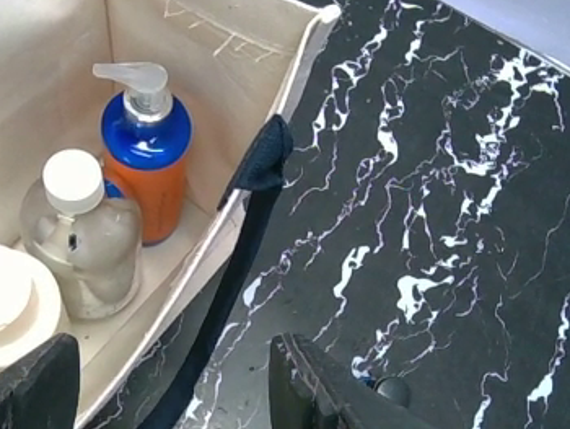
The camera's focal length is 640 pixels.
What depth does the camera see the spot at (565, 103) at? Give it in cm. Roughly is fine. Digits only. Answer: 65
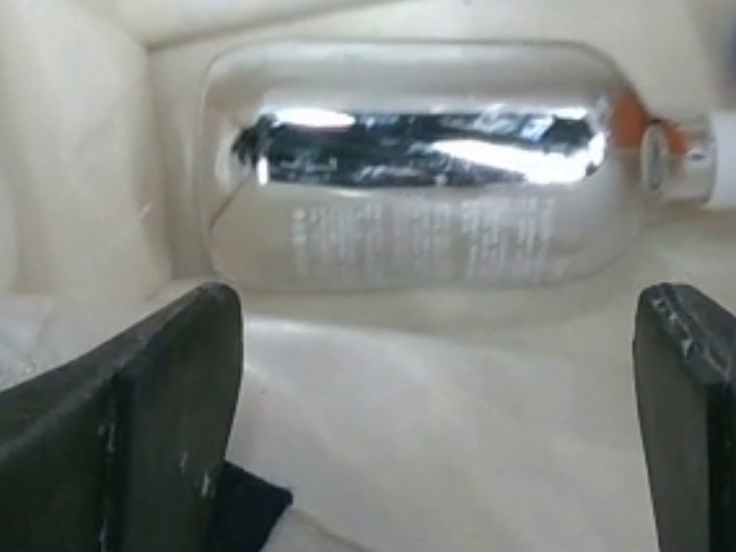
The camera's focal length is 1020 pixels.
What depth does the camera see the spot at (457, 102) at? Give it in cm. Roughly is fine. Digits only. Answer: 29
